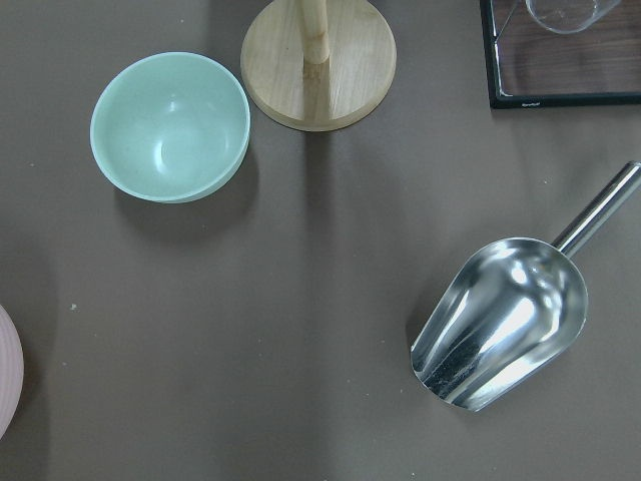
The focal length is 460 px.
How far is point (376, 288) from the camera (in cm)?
40.3
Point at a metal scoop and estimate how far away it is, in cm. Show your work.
Position in the image: (500, 320)
Edge pixels: (505, 239), (577, 335)
Span in the image = √((577 - 505)² + (335 - 239)²) = 120 px
Real span ≈ 9.0 cm
Depth = focal length × real span / span in the image = 460 × 9.0 / 120 = 34.5 cm
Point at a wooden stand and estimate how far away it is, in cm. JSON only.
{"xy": [317, 60], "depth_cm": 43.2}
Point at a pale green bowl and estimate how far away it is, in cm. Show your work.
Position in the image: (170, 125)
Edge pixels: (90, 127), (249, 127)
Span in the image = 249 - 90 = 159 px
Real span ≈ 13.4 cm
Depth = focal length × real span / span in the image = 460 × 13.4 / 159 = 38.8 cm
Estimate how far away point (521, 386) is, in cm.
38.0
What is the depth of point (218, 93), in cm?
40.8
